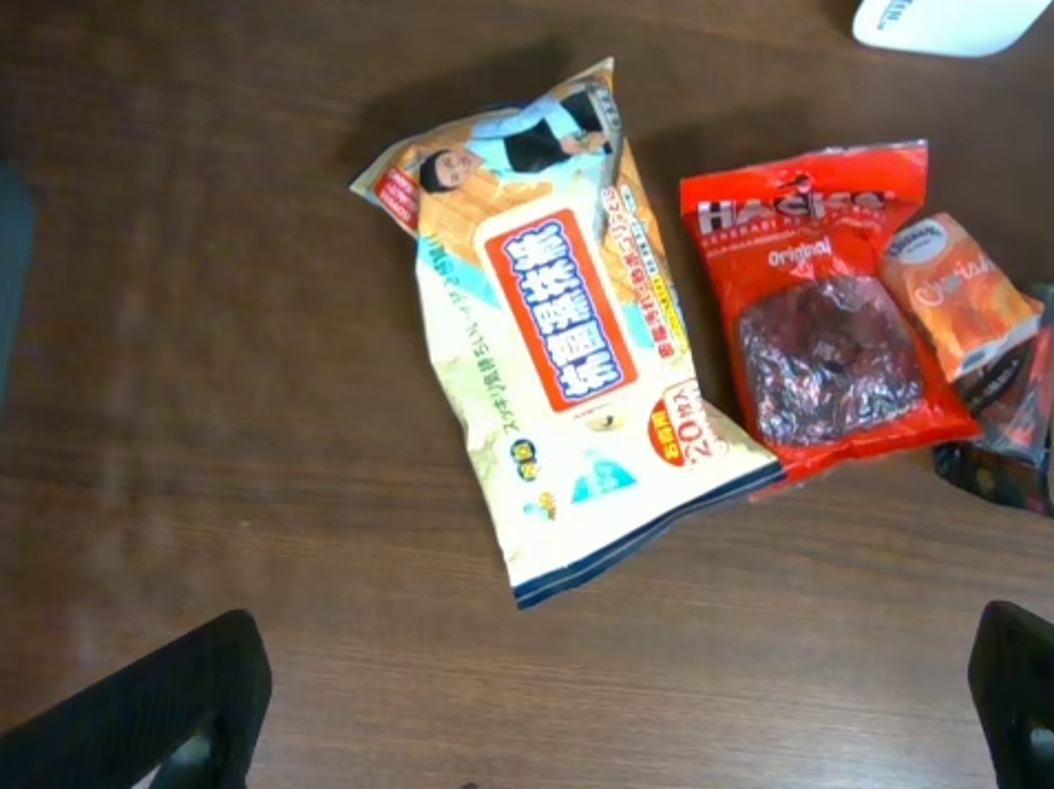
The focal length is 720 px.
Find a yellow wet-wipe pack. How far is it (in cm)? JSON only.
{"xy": [606, 449], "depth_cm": 32.9}
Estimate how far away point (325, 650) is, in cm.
33.5
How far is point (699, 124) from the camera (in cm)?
37.3
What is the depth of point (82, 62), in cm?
34.4
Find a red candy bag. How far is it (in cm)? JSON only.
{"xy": [796, 217], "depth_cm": 33.5}
